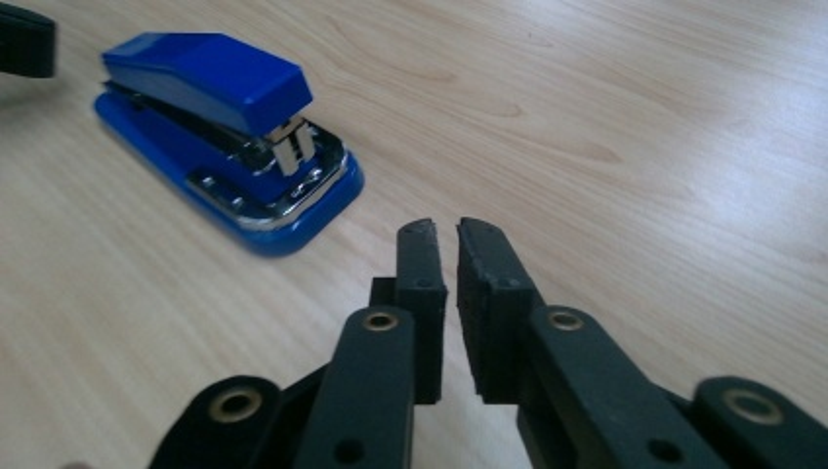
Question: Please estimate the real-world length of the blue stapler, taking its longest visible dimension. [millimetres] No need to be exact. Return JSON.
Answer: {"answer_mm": 111}

